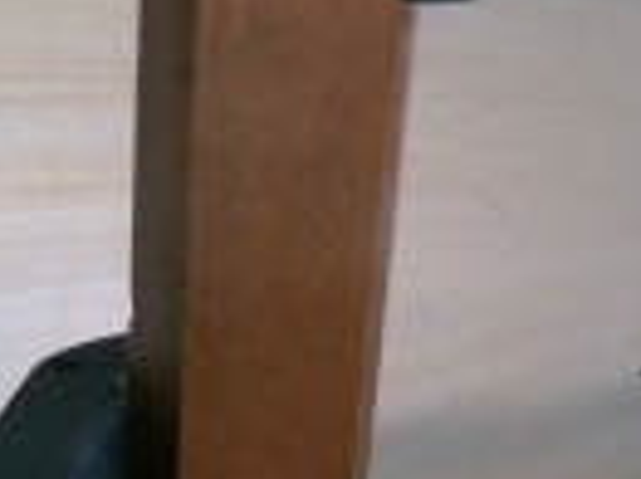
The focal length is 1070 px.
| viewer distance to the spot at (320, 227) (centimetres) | 7.8 |
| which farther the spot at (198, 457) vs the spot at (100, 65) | spot at (100, 65) |
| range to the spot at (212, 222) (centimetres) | 7.4 |
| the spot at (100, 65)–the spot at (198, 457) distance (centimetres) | 15.8 |
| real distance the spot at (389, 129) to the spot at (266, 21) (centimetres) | 1.2 |
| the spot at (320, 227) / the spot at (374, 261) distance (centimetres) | 0.6 |
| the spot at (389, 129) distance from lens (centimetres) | 8.0 |
